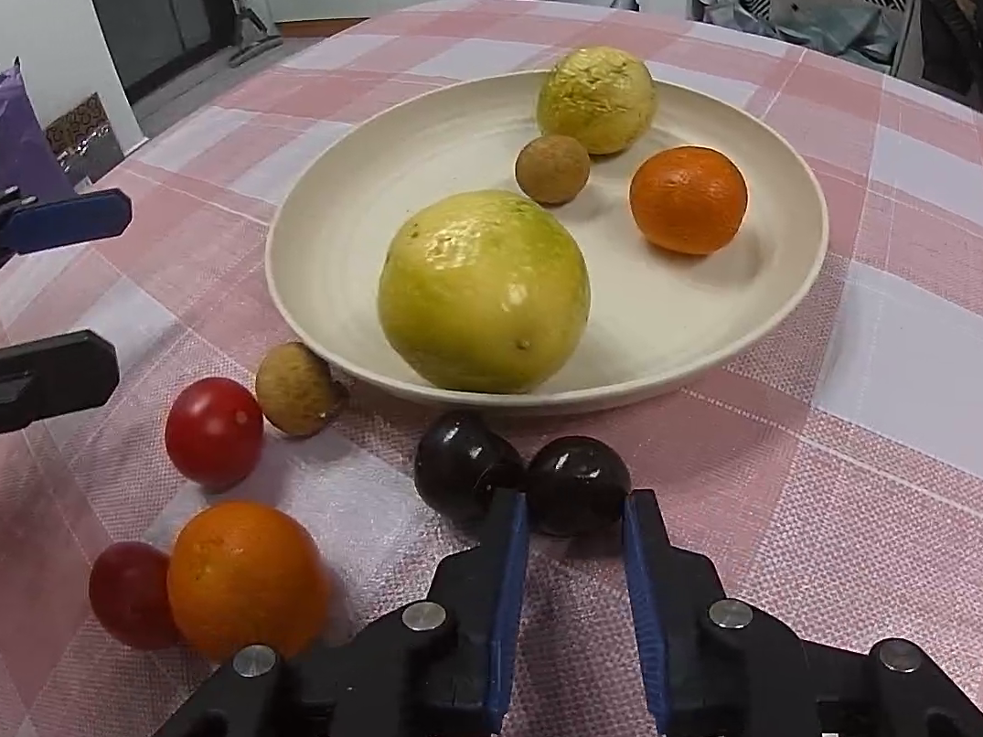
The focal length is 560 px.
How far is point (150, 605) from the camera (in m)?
0.10
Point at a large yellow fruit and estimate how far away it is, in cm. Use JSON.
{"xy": [485, 291], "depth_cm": 12.5}
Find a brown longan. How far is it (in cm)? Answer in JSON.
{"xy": [551, 169], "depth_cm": 19.9}
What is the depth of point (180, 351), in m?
0.18
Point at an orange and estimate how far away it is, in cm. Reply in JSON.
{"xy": [241, 578], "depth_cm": 10.0}
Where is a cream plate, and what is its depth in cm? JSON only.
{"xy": [328, 252], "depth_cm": 19.9}
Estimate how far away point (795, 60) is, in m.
0.34
